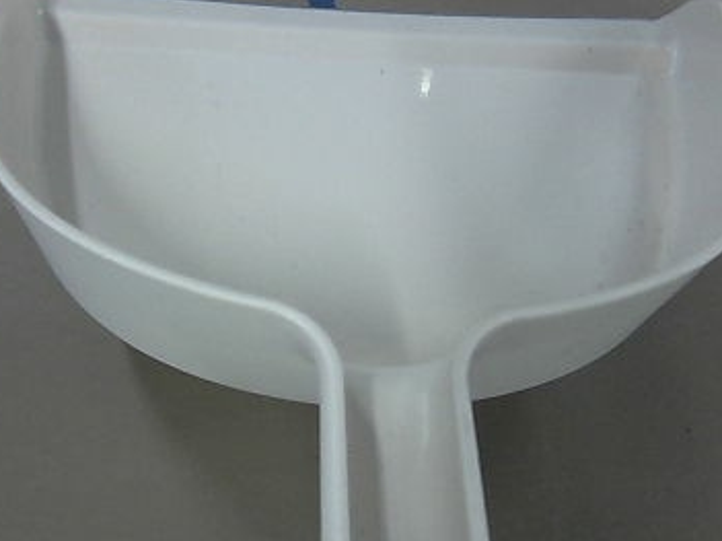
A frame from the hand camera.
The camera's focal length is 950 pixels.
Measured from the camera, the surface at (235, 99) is 30.9cm away.
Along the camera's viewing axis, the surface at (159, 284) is 19.9cm out.
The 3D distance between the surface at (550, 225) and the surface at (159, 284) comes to 14.2cm.
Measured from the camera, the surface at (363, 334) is 28.5cm away.
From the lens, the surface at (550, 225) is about 29.8cm away.
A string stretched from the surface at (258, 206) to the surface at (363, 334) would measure 5.2cm.
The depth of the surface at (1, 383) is 29.9cm.
